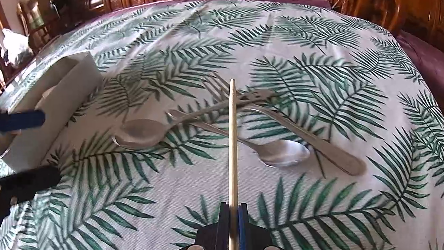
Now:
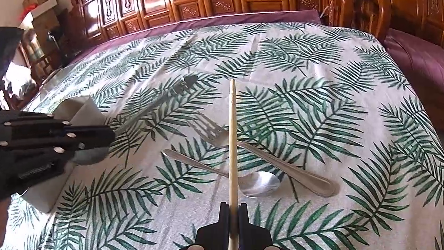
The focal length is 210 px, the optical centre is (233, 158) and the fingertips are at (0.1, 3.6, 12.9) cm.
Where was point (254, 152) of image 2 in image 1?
[276, 119]
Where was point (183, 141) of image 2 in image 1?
[192, 103]
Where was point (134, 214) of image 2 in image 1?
[129, 181]
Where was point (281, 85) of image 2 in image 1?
[301, 59]
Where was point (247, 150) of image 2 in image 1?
[268, 116]
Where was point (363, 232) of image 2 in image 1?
[390, 216]
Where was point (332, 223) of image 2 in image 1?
[361, 204]
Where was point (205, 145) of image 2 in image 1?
[218, 108]
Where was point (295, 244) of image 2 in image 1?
[322, 224]
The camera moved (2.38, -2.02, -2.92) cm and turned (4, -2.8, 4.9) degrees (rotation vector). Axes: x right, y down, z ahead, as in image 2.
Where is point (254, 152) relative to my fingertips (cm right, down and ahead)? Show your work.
Match in image 1: (276, 119)
Lens distortion: small
With the camera's turn undone = (276, 119) rotated by (-4, 2.8, -4.9) degrees = (283, 130)
Disparity in x = 283 - 254 = 29 px
Pixels from centre = 283 - 233 = 50 px
Depth = (focal length × move right - pixels from centre × move ahead) / disparity = (210 × 2.38 - 50 × (-2.92)) / 29 = (499.8 - (-146)) / 29 = 645.8 / 29 = 22.3 cm
Right of the camera = (x - centre x) × depth / focal length = (254 - 233) × 22.3 / 210 = 2.2 cm
Down from the camera = (y - centre y) × depth / focal length = (152 - 158) × 22.3 / 210 = -0.6 cm
Offset = (right, down, depth) - fingertips = (2.2, -0.6, 22.3) - (0.1, 3.6, 12.9) = (2.1, -4.2, 9.4) cm
Between the fingers? no
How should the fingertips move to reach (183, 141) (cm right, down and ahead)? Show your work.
Match in image 1: (192, 103)
Lens distortion: too large to triangulate
Depth ≈ 24.9 cm
Right of the camera = (x - centre x) × depth / focal length = (183 - 233) × 24.9 / 210 = -5.9 cm
Down from the camera = (y - centre y) × depth / focal length = (141 - 158) × 24.9 / 210 = -2.0 cm
Offset = (right, down, depth) - fingertips = (-5.9, -2.0, 24.9) - (0.1, 3.6, 12.9) = (-6.0, -5.6, 12.0) cm
Between the fingers? no
